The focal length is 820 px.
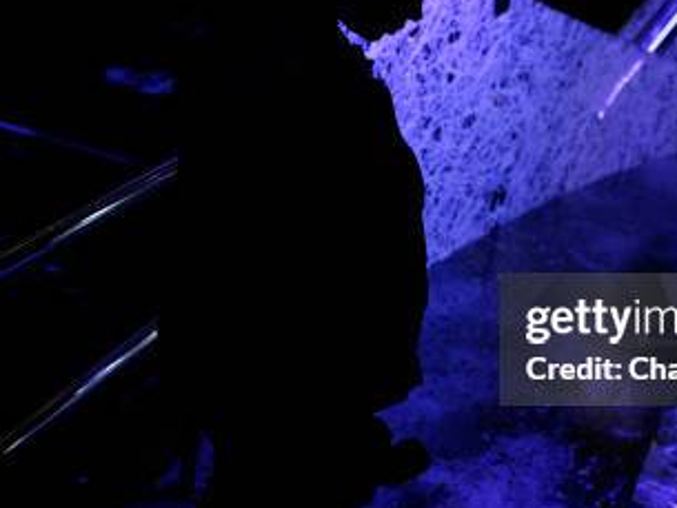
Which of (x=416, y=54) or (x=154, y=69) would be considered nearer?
(x=416, y=54)

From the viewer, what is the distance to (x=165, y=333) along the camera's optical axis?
1.51m

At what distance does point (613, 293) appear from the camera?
157 inches

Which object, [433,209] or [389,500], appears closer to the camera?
[389,500]

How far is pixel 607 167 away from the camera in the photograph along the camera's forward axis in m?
4.83

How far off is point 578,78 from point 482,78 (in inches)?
34.7

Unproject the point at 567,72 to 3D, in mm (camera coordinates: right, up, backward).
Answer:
(1250, 994, -4341)

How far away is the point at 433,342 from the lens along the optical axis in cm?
356

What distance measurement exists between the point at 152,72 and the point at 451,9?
211cm

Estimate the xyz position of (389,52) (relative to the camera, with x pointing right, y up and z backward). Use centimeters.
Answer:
(21, 83, -328)

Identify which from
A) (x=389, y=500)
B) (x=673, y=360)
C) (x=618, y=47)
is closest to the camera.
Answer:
(x=389, y=500)

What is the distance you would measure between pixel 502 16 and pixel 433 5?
585 mm

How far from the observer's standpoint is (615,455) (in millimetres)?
2916

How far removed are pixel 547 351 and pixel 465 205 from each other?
0.83 meters

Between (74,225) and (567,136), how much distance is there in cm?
328

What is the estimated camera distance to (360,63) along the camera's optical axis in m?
1.47

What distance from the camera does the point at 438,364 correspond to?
134 inches

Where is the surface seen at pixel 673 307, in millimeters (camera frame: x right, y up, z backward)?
(1569, -248, -3775)

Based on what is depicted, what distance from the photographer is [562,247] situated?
4.25 meters

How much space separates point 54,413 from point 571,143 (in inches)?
133

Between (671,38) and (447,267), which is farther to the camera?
(671,38)

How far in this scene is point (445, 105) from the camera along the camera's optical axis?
366cm

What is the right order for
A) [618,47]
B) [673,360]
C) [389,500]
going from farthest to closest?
[618,47] → [673,360] → [389,500]
